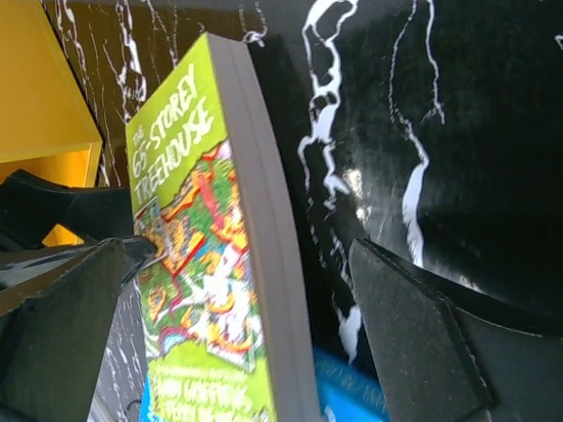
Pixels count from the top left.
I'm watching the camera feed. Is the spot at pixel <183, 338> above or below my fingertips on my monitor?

below

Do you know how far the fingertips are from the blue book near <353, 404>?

roughly 84 mm

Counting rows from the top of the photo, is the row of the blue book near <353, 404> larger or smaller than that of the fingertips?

larger

